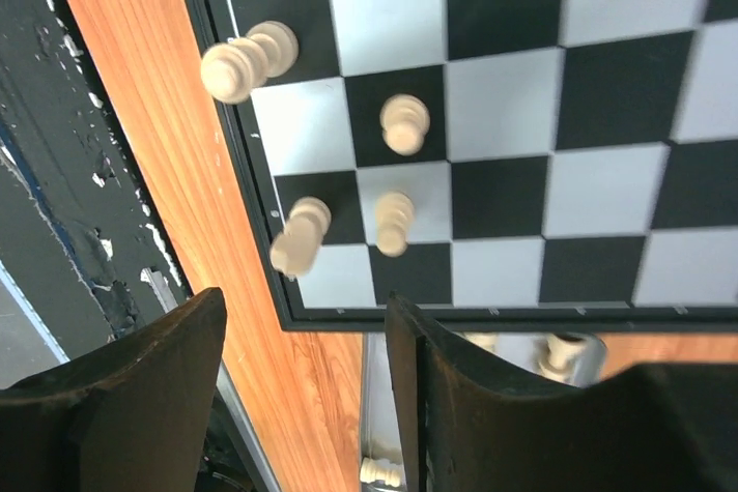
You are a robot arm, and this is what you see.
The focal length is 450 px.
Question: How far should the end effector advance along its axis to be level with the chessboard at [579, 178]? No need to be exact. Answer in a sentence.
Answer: Counting only the direction the gripper points, the chessboard is ahead of the jaw tips by 4 centimetres.

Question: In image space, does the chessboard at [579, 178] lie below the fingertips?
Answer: No.

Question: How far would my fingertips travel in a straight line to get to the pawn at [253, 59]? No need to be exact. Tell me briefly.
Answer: Distance from the fingertips to the pawn at [253, 59]: 8 centimetres.

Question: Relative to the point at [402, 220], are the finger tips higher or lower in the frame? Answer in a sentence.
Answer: In the frame, the finger tips appear lower than the point at [402, 220].

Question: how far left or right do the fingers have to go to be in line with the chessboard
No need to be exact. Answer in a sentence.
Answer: The sideways correction needed to align the end effector with the chessboard is 10 centimetres to the right.

